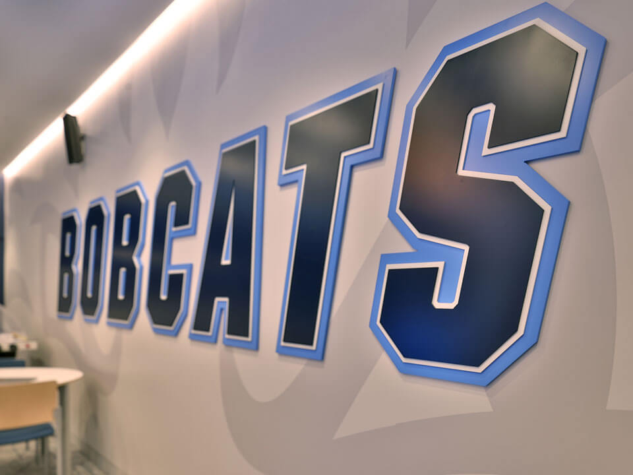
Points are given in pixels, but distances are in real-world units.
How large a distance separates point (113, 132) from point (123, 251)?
43.9 inches

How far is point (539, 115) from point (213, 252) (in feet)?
5.83

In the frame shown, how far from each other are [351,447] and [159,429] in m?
1.69

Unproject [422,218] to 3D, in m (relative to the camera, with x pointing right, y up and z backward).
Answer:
(0.36, 0.07, -1.46)

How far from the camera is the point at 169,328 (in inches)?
108

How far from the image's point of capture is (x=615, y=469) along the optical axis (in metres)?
1.02

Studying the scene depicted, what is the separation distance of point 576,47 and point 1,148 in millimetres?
6438

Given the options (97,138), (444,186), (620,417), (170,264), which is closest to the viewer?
(620,417)

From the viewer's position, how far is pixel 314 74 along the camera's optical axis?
196 cm

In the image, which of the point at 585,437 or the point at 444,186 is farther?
the point at 444,186

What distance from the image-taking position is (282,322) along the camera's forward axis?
1.95 metres

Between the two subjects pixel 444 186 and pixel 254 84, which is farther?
pixel 254 84

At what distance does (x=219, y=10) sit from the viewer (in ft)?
8.55

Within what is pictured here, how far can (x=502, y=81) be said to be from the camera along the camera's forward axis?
51.3 inches

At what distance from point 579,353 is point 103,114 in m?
4.08

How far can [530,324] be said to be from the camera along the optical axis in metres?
1.19

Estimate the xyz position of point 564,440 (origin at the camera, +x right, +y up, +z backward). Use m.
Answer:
(0.64, -0.52, -1.10)

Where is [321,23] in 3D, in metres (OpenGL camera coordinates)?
(0.02, 0.96, -1.93)

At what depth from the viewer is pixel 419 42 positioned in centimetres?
155

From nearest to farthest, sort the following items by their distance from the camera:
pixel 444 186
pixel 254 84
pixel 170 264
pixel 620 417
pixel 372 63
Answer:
pixel 620 417 → pixel 444 186 → pixel 372 63 → pixel 254 84 → pixel 170 264

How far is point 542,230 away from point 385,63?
0.88m

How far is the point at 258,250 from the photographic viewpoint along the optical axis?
215 centimetres
